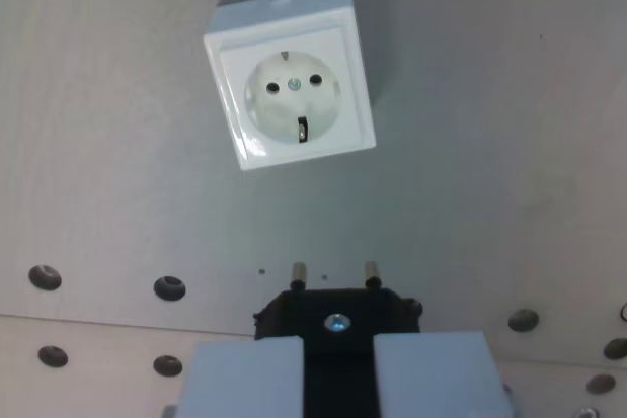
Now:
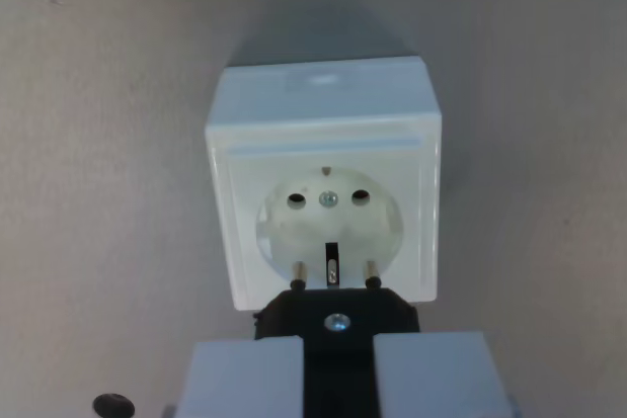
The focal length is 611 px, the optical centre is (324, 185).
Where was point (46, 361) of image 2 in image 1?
[114, 254]
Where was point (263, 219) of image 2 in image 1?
[249, 97]
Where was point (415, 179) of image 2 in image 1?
[345, 56]
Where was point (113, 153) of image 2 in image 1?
[147, 80]
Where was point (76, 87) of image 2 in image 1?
[117, 34]
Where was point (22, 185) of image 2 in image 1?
[87, 112]
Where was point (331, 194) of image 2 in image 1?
[296, 81]
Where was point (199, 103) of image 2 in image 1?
[201, 35]
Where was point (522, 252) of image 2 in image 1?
[451, 126]
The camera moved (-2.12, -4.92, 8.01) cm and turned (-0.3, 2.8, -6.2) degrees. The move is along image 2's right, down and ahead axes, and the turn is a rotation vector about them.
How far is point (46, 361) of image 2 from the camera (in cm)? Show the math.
Match in image 1: (114, 254)
Lens distortion: small
Without the rotation = (114, 254) rotated by (0.3, -2.8, 6.2) degrees = (74, 227)
Parallax in y = 227 - 361 = -134 px
Pixels from centre = 227 - 185 = 42 px
Depth = (focal length * move down - pixels from centre * move ahead) / parallax = (611 * (-4.92) - 42 * 8.01) / (-134) = (-3006.12 - 336.42) / (-134) = -3342.54 / (-134) = 24.9 cm
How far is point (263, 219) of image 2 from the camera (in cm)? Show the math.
Match in image 1: (249, 97)
Lens distortion: small
Without the rotation = (249, 97) rotated by (0.3, -2.8, 6.2) degrees = (229, 84)
Parallax in y = 84 - 219 = -135 px
Pixels from centre = 84 - 185 = -101 px
Depth = (focal length * move down - pixels from centre * move ahead) / parallax = (611 * (-4.92) - (-101) * 8.01) / (-135) = (-3006.12 - (-809.01)) / (-135) = -2197.11 / (-135) = 16.3 cm
